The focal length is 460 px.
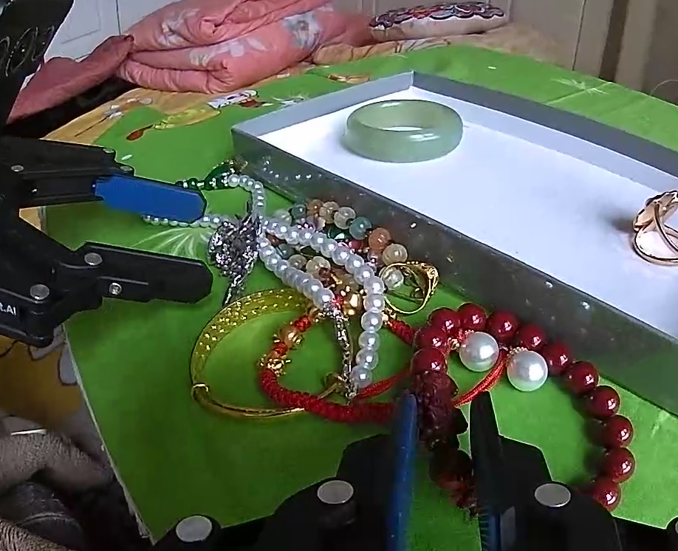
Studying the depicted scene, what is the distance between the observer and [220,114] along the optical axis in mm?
404

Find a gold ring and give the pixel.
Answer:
[668, 233]

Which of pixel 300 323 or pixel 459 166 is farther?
pixel 459 166

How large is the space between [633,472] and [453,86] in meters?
0.304

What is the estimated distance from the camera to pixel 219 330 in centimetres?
17.4

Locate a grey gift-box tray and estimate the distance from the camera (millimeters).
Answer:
[548,189], 236 millimeters

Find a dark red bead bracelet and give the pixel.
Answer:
(586, 391)

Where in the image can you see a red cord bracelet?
(320, 391)

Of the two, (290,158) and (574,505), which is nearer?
(574,505)

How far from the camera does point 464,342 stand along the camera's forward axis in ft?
0.482

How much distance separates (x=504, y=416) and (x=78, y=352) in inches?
6.95

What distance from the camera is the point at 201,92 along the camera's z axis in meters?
1.116

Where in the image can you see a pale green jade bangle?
(402, 131)

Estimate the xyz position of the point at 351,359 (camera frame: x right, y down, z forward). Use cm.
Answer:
(0.4, 2.8, 15.3)

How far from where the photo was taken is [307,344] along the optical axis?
16.7 cm

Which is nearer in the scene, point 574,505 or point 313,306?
point 574,505

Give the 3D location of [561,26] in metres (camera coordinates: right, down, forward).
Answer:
(0.578, -0.711, 1.024)

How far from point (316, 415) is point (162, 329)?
3.28 inches

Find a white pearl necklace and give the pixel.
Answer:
(333, 253)

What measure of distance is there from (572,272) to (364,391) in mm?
108

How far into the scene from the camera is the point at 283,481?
12.4cm

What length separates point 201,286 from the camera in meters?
0.179

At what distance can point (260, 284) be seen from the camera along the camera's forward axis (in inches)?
7.78
